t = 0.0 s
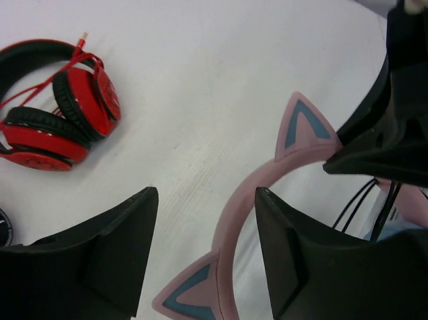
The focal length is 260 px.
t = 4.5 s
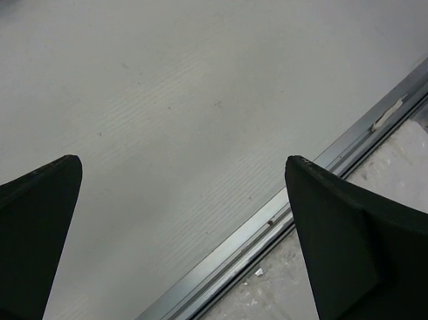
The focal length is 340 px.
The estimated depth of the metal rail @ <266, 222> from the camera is 35.8 cm.
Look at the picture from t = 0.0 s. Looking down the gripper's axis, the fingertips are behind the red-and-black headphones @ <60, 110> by 13.7 cm.
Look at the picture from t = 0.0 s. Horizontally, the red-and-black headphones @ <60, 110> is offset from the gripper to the left.
